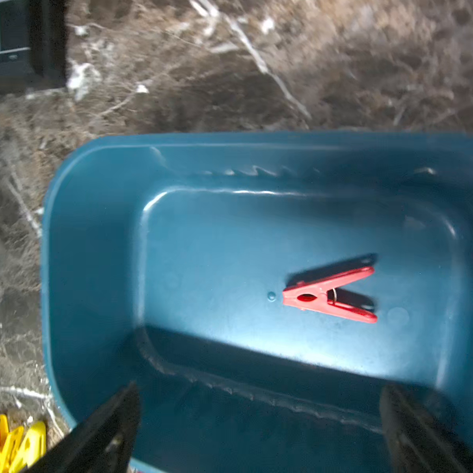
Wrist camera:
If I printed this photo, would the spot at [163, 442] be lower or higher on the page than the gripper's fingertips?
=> Lower.
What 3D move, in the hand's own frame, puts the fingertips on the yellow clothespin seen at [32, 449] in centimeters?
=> 21.6 centimetres to the left, 18.8 centimetres down and 7.9 centimetres forward.
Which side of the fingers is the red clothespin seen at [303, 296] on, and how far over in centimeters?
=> 2.7 centimetres to the right.
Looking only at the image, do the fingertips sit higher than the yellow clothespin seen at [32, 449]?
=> Yes.
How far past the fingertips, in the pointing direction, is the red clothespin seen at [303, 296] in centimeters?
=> 7.4 centimetres.
